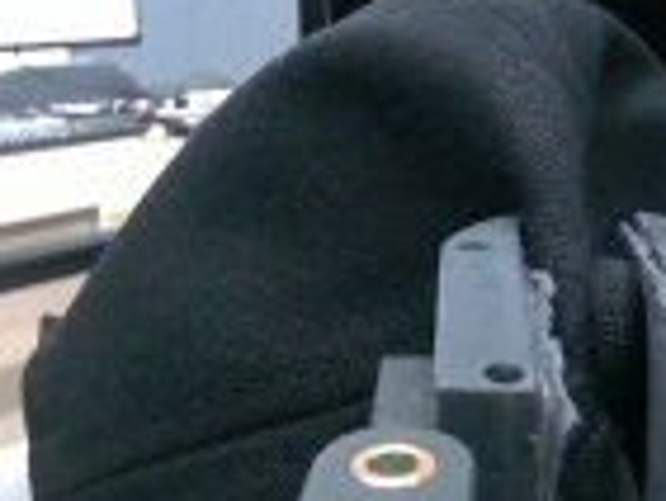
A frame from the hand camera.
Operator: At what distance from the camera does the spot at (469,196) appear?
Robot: about 0.132 m
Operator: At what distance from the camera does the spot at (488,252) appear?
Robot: about 0.109 m
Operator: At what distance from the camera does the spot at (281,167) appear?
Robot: about 0.144 m
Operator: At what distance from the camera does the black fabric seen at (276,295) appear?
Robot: about 0.139 m
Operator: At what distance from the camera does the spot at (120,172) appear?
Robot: about 1.684 m
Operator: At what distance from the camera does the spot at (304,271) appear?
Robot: about 0.139 m
